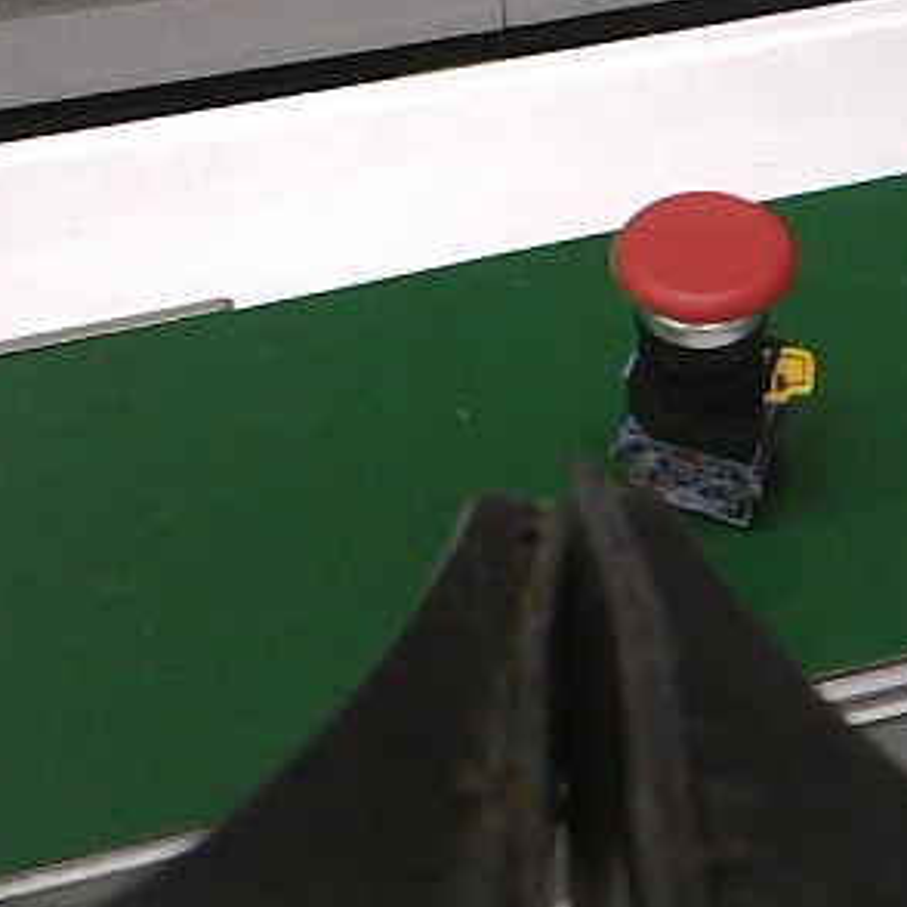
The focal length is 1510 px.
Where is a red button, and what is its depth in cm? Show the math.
Position in the image: (701, 254)
Opposite edges: (615, 257), (794, 257)
Size in the image = 794 - 615 = 179 px
Physical size ≈ 3.7 cm
Depth = focal length · physical size / size in the image = 1510 · 3.7 / 179 = 31.2 cm
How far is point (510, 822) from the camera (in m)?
0.073
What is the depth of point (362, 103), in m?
0.591
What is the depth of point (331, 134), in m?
0.578
